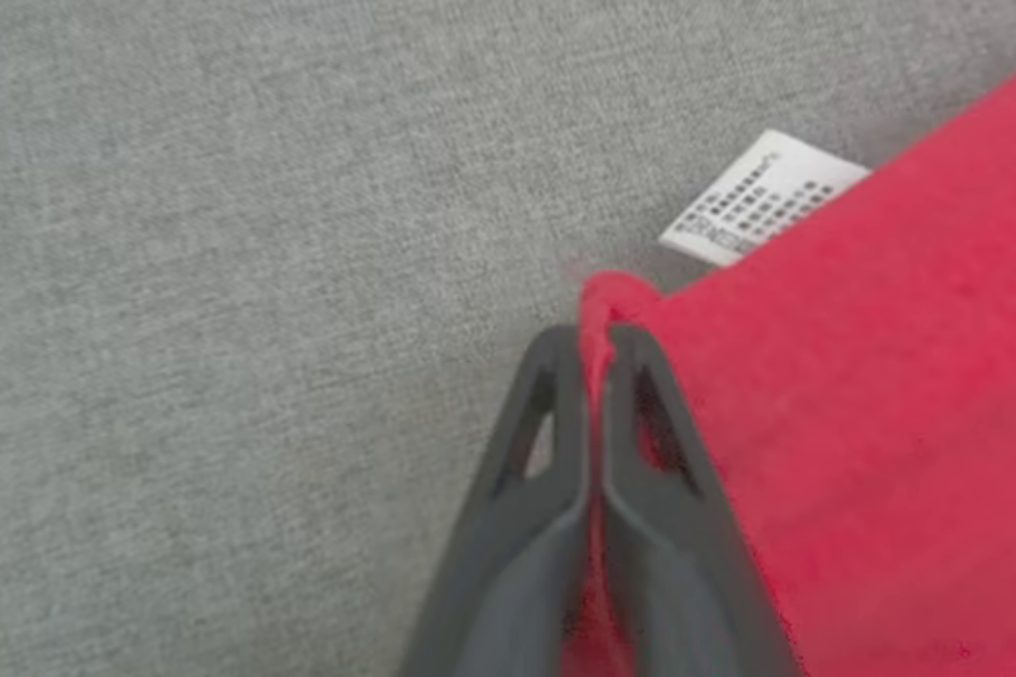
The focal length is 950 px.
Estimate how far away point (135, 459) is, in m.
0.153
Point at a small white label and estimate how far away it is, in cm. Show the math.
Pixel: (756, 198)
Edges: (672, 248), (822, 149)
Size in the image = sqrt((822 - 672)^2 + (248 - 149)^2) = 180 px
Real size: about 3.4 cm
Depth = focal length * real size / size in the image = 950 * 3.4 / 180 = 17.9 cm
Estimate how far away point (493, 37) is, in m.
0.180
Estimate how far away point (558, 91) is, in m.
0.178
